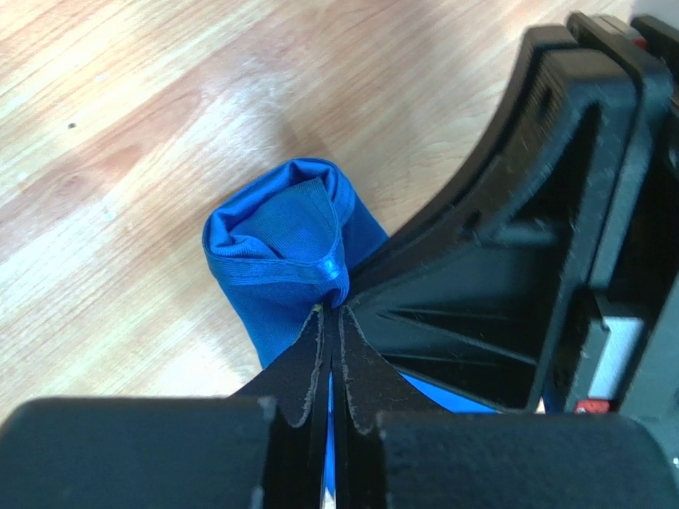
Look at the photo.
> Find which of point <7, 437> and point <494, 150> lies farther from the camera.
Point <494, 150>
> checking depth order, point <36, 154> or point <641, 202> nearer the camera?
Point <641, 202>
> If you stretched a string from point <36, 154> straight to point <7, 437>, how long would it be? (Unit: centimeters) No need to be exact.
14 centimeters
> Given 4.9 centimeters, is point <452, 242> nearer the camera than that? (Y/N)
N
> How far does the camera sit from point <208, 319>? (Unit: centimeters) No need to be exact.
18 centimeters
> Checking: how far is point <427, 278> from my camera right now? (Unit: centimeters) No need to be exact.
13 centimeters
